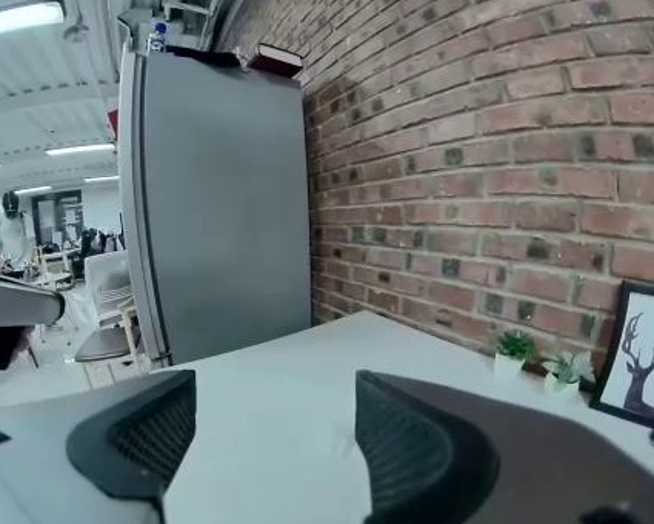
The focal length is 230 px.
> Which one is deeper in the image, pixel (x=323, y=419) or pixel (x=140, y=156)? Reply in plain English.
Between pixel (x=140, y=156) and pixel (x=323, y=419), the greater distance from the camera belongs to pixel (x=140, y=156).
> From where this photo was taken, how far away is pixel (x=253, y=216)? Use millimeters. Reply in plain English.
Pixel (x=253, y=216) has a depth from the camera of 628 mm.
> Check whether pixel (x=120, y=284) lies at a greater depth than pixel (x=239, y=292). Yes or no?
Yes.
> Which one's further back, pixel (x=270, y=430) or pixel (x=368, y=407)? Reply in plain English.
Of pixel (x=270, y=430) and pixel (x=368, y=407), the more distant from the viewpoint is pixel (x=270, y=430).
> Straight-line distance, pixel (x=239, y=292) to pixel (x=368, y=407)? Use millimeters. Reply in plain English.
Going straight from pixel (x=239, y=292) to pixel (x=368, y=407) covers 601 mm.
